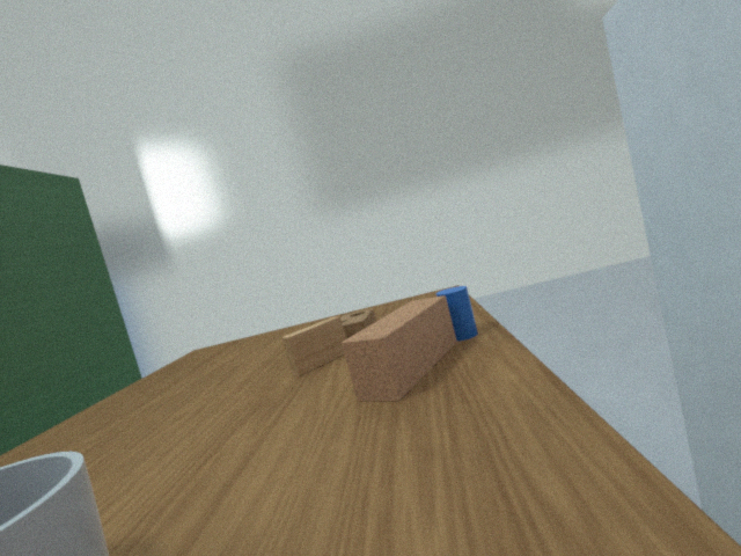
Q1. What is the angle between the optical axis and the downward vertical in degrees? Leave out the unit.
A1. 85

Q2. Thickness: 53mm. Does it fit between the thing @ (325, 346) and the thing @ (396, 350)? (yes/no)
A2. Yes.

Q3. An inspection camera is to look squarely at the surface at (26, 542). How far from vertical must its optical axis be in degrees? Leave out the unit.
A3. 88

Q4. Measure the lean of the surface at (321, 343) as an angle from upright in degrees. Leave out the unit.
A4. 0

